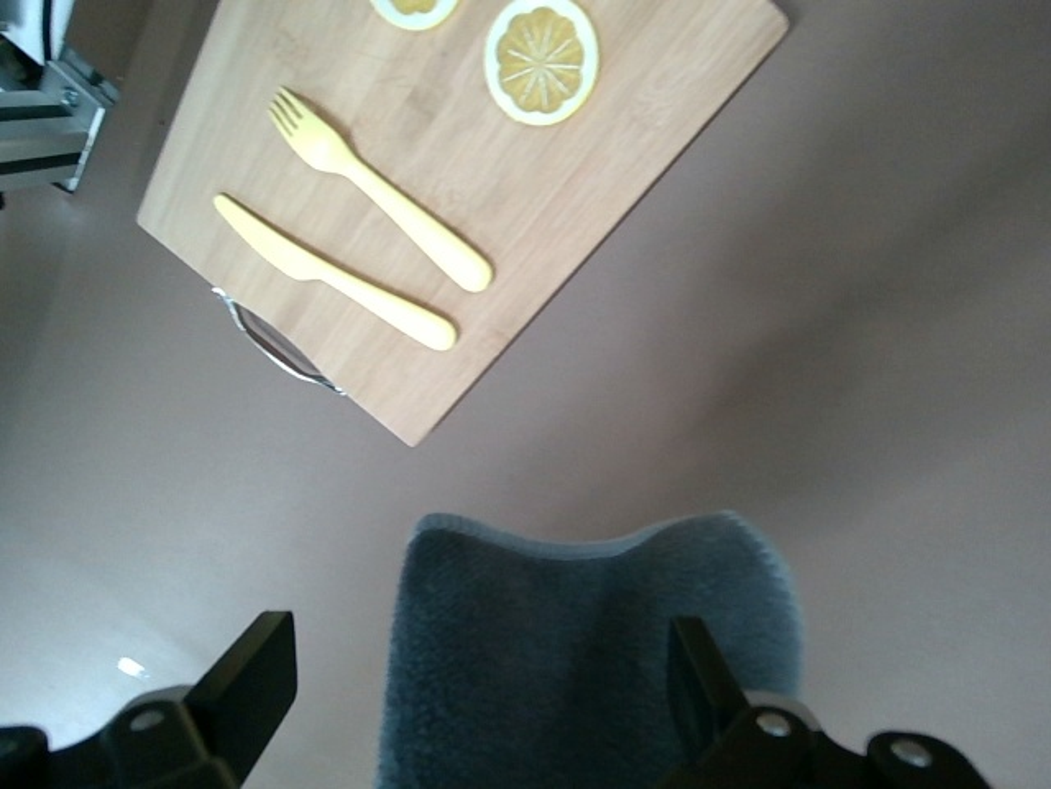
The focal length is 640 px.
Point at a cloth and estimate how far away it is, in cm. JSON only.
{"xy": [527, 666], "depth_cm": 18.4}
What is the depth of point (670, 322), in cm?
37.6
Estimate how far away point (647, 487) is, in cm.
42.9
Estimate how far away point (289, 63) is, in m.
0.353
